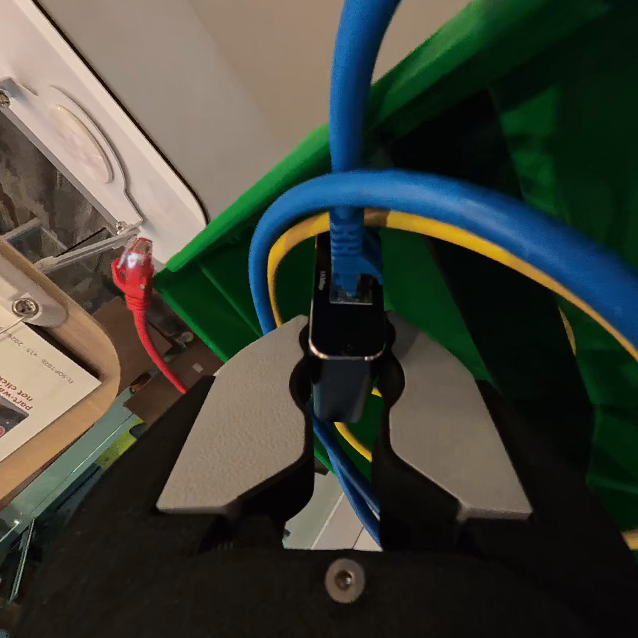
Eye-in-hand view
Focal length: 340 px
> For the spot at 107,12 and the spot at 540,614, whose distance to the camera is larger?
the spot at 107,12
> For the spot at 180,103 and the spot at 593,236, whose distance to the camera is larger?
the spot at 180,103
> Based on this photo, what's the distance between the spot at 593,236 and the spot at 180,103? No need to be exact. Write numbers in words.
ten inches
> how far the spot at 56,403 from the spot at 238,345
No need to be exact. Write numbers in words.
five inches
> How far does the spot at 75,338 sit from the spot at 107,12? No need to be exact. Write numbers in words.
eight inches
